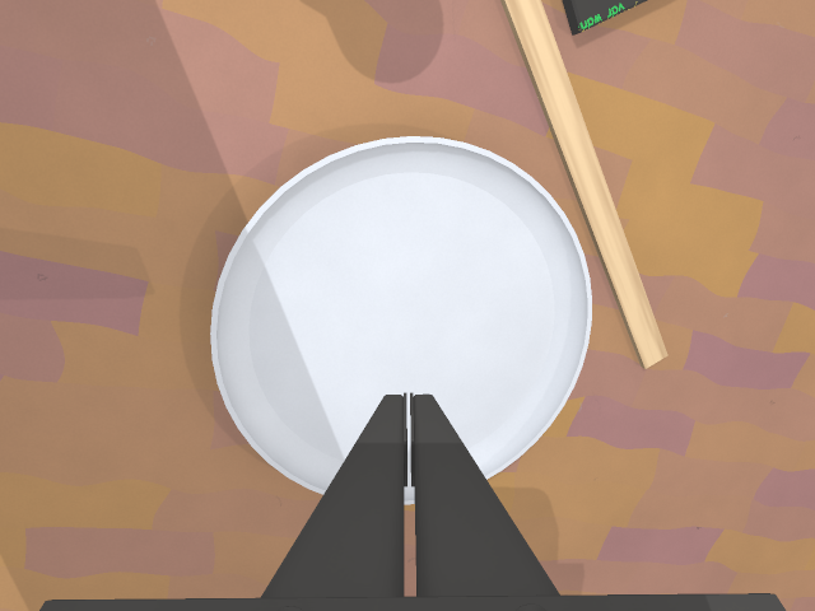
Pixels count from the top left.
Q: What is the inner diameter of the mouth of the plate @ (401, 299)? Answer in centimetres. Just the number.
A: 14.1
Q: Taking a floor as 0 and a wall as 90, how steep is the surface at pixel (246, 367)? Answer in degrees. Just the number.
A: 23
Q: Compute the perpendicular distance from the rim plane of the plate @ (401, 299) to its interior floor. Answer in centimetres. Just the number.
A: 0.8
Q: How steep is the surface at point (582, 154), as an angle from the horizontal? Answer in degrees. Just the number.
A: 0
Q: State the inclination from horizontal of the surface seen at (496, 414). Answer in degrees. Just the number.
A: 0
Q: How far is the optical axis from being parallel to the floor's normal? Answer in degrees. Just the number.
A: 21
